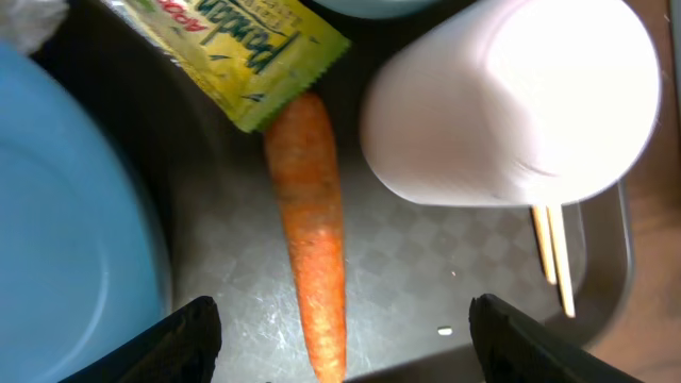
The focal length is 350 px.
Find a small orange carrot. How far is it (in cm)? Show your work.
Pixel: (310, 234)
Endpoints: (289, 245), (343, 234)
Size in the image = √((343 - 289)² + (245 - 234)²) = 55 px
Real size ≈ 2.3 cm
Depth = focal length × real size / size in the image = 350 × 2.3 / 55 = 14.6 cm
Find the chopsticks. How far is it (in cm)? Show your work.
Pixel: (553, 255)
Endpoints: (541, 263), (567, 259)
Size in the image = √((567 - 541)² + (263 - 259)²) = 26 px
Real size ≈ 1.3 cm
Depth = focal length × real size / size in the image = 350 × 1.3 / 26 = 17.5 cm
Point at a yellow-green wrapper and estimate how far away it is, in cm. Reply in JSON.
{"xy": [246, 48], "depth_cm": 13.9}
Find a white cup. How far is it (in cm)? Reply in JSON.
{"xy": [511, 101], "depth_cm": 8.2}
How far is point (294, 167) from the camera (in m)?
0.134
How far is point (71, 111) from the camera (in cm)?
13.6
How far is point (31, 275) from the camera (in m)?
0.149
